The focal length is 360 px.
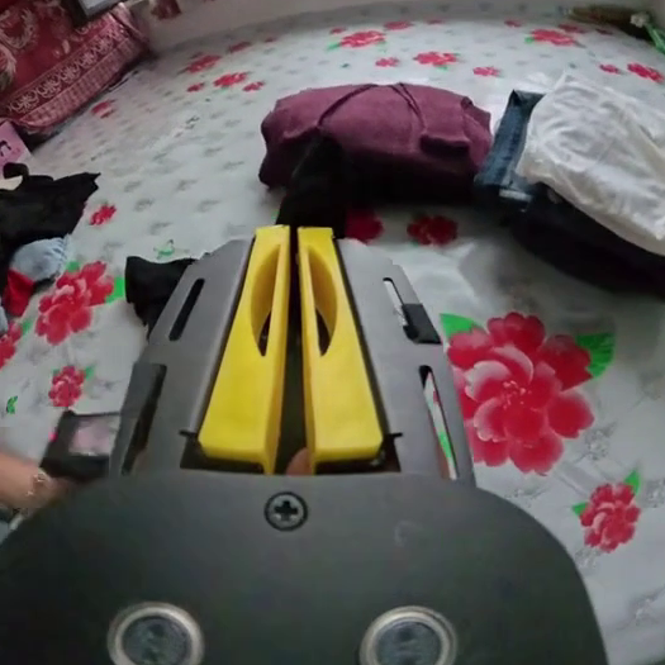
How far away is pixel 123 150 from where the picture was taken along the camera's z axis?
111.3cm

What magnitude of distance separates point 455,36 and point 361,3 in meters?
0.72

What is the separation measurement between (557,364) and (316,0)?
7.306 ft

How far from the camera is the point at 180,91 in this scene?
1348 mm

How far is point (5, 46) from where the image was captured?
932 mm

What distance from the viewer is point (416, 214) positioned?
2.346ft

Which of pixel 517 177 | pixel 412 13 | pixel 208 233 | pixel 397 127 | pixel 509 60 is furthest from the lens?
pixel 412 13

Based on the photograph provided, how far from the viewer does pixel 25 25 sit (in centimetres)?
97.2

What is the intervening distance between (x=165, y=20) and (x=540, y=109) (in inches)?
98.21

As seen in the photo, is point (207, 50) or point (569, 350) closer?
point (569, 350)

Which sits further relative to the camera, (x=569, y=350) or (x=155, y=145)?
(x=155, y=145)

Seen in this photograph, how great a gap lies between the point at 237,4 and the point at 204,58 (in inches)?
17.98

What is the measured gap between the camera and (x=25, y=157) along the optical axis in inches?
51.40

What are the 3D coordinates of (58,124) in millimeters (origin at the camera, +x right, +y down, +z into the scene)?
(-1585, -1133, 1408)

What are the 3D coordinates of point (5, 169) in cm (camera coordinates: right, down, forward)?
(-148.5, -65.7, 104.6)

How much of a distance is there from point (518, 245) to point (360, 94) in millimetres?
503

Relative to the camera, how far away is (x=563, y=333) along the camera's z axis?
54.4 cm

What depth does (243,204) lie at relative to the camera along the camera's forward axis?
2.644ft

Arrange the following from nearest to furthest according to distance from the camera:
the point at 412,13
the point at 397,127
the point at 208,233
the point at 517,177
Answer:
the point at 517,177 < the point at 397,127 < the point at 208,233 < the point at 412,13

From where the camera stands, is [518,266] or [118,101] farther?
[118,101]

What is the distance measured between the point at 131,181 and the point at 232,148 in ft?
1.21

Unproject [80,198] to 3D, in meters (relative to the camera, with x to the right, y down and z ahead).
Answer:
(-0.841, -0.412, 0.932)

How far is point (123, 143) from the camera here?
114.1 cm
